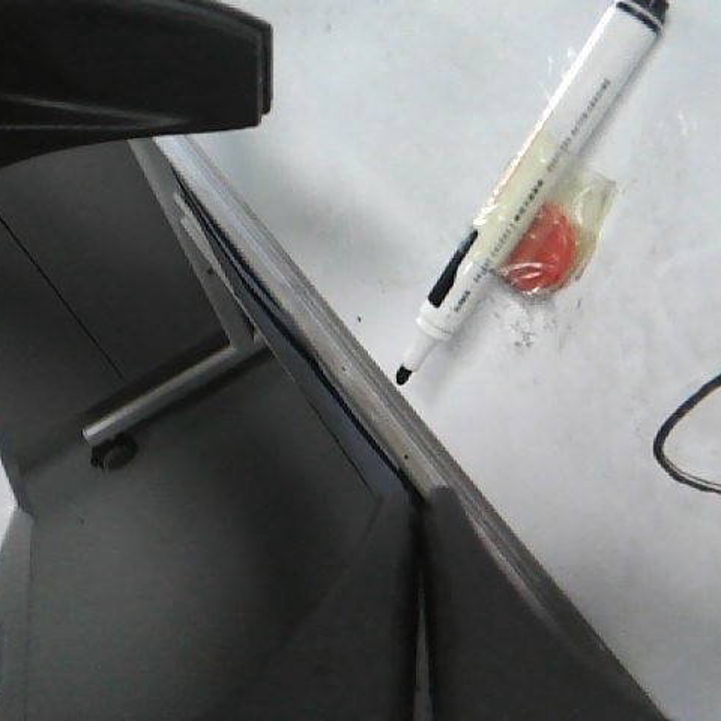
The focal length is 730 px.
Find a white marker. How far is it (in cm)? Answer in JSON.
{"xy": [628, 29], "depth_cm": 21.3}
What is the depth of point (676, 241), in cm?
21.0
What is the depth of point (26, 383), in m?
1.172
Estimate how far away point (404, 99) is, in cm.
28.0
